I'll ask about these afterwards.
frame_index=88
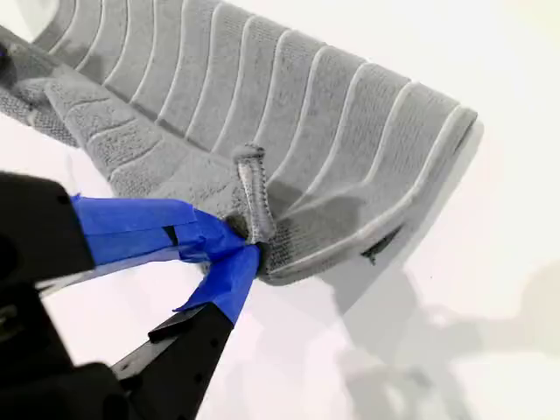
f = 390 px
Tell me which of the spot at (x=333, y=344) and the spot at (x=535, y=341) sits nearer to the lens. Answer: The spot at (x=535, y=341) is closer.
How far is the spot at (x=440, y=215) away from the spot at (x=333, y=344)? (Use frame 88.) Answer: Around 9.6 centimetres.
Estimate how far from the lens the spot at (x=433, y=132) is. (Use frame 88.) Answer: 18.3 centimetres, roughly.
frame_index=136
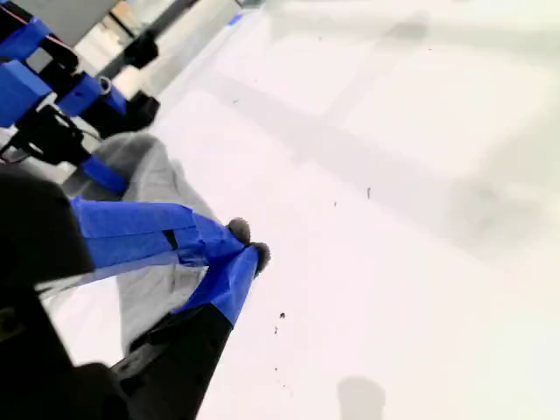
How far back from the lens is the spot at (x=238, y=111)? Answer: Maybe 43.0 centimetres.
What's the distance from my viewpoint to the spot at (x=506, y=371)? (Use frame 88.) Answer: Around 18.5 centimetres.
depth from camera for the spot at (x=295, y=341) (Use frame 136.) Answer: 20.4 centimetres, roughly.
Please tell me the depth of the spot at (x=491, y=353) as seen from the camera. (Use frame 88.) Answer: I'd say 18.9 centimetres.
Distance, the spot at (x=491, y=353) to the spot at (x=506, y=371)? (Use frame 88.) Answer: roughly 1.0 centimetres
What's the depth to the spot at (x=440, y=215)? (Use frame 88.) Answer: I'd say 19.7 centimetres.
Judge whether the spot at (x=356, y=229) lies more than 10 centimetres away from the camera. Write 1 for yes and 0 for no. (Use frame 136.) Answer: 1
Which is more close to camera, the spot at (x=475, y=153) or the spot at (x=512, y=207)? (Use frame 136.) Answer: The spot at (x=512, y=207) is in front.
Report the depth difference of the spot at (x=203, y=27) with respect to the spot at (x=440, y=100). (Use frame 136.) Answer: Around 52.7 centimetres deeper.
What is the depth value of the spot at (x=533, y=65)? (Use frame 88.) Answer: Around 16.9 centimetres.
